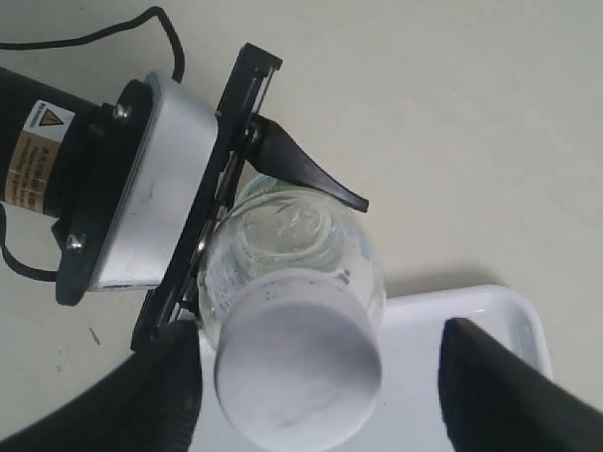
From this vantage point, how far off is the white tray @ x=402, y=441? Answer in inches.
12.8
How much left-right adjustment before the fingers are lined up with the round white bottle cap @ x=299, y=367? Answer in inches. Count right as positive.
-0.2
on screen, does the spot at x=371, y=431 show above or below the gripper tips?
below
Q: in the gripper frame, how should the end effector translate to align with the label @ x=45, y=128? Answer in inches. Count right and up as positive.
-4.3, 1.5
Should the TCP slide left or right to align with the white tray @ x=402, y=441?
right
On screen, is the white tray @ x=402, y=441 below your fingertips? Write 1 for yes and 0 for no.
1
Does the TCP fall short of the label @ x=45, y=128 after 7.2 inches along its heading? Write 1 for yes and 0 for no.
0
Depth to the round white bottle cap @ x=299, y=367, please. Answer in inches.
4.3
